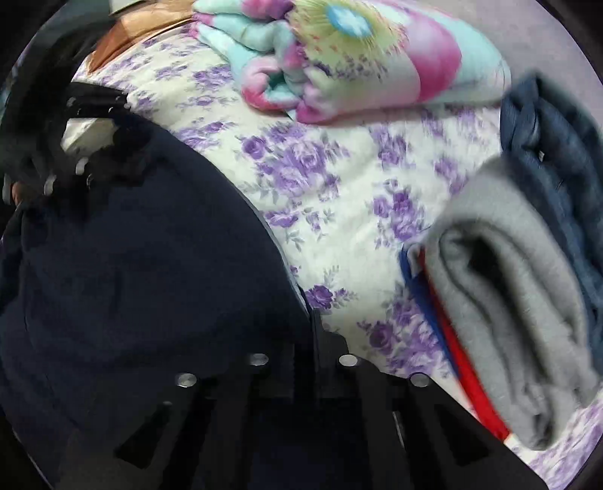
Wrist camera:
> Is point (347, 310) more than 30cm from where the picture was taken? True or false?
False
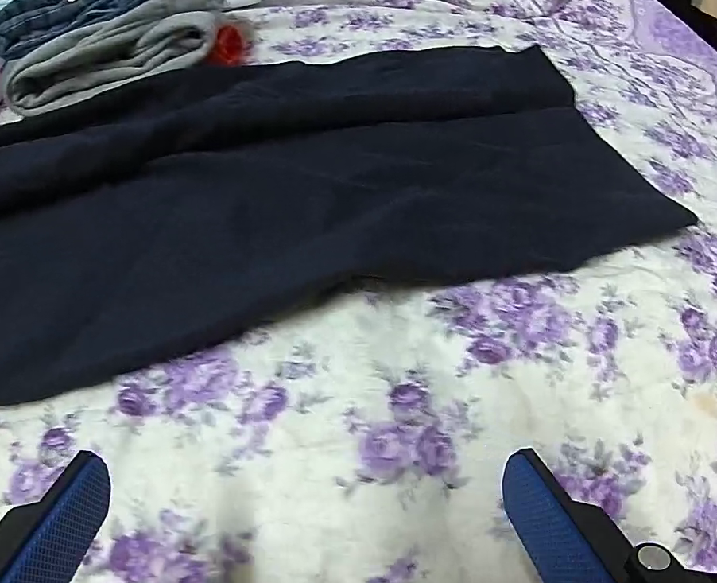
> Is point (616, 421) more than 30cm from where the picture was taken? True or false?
False
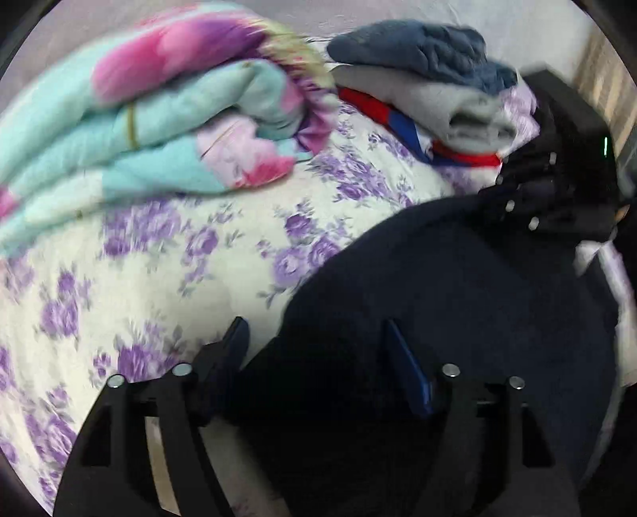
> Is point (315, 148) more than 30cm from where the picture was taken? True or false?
False
